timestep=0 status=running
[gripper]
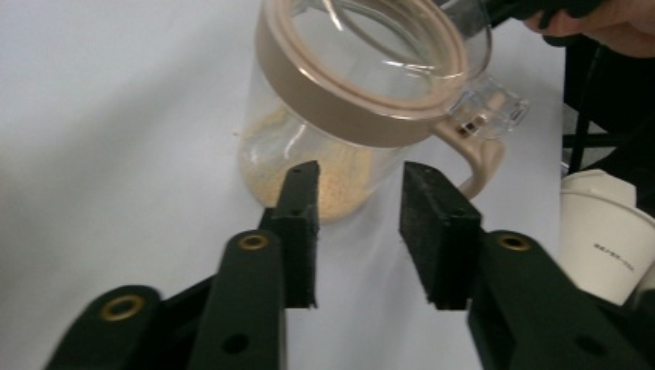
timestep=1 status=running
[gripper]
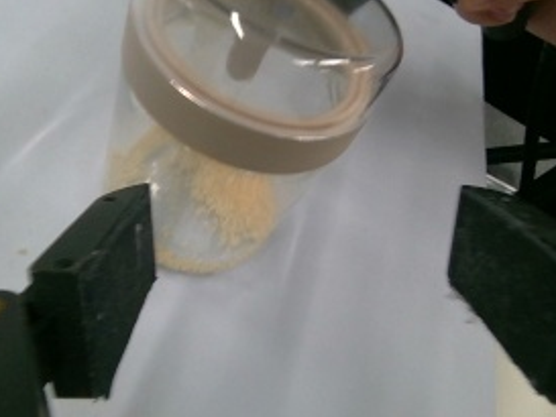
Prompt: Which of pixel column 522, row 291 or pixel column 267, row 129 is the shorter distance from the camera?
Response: pixel column 522, row 291

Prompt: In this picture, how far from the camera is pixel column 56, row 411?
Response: 14.5 cm

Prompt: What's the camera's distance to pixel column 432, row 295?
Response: 23.6 cm

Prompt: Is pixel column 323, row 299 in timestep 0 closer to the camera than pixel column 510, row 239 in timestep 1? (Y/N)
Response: N

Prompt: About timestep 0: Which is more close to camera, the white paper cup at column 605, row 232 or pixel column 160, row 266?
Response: pixel column 160, row 266

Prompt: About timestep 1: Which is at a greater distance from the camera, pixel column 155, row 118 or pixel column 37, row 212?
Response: pixel column 37, row 212

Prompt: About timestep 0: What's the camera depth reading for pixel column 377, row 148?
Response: 11.7 cm

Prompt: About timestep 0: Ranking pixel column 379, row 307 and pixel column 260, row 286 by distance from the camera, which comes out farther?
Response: pixel column 379, row 307

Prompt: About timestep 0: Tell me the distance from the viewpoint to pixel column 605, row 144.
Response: 114.3 cm

